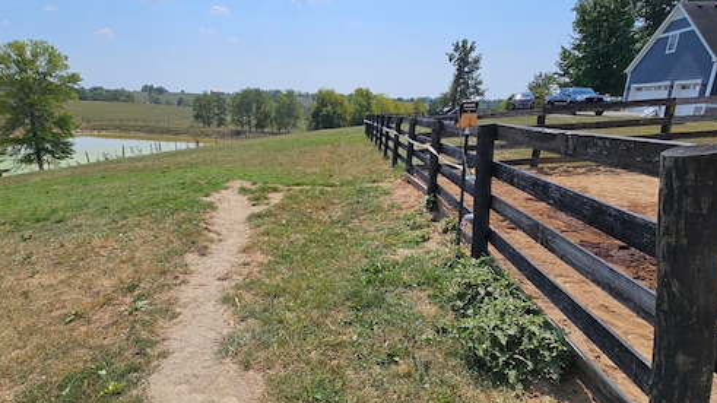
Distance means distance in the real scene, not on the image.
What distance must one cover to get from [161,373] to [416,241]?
328cm

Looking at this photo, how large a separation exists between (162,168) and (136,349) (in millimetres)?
13472

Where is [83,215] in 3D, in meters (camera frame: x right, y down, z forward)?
(-5.48, 0.28, 7.20)

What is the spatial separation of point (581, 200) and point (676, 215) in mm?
916

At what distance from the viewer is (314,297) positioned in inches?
156

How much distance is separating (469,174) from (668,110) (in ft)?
25.0

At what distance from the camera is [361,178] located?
10134mm

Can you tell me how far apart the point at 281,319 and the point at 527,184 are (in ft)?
7.91

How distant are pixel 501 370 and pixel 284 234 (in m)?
4.04

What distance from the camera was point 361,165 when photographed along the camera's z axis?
40.6ft

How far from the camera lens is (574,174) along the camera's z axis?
944cm

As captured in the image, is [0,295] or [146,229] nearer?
[0,295]

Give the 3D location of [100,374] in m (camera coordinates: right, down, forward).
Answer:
(-2.04, 1.37, 2.86)

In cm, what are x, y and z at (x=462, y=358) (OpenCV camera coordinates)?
(72, 112, 288)

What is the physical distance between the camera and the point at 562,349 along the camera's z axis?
8.92 ft

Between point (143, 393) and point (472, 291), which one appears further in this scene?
point (472, 291)

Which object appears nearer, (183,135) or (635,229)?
(635,229)

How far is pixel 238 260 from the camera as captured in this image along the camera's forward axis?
5.18m

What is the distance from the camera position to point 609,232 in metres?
2.28

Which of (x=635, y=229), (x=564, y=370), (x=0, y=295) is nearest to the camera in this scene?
(x=635, y=229)

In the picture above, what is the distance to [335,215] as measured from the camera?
701 centimetres

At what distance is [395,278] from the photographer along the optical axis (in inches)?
162

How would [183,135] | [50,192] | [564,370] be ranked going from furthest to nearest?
1. [183,135]
2. [50,192]
3. [564,370]
